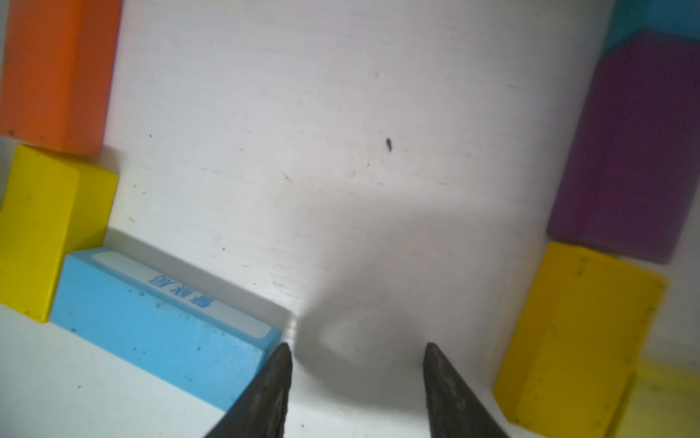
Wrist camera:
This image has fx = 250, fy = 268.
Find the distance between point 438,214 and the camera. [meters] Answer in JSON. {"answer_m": 0.091}
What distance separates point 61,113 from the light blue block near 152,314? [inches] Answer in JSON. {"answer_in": 3.0}
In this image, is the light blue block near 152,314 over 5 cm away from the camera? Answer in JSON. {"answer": true}
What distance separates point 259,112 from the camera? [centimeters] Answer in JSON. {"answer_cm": 9.3}
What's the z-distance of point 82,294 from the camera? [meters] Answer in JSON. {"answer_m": 0.094}
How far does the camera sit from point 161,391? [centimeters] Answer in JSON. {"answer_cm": 10.9}
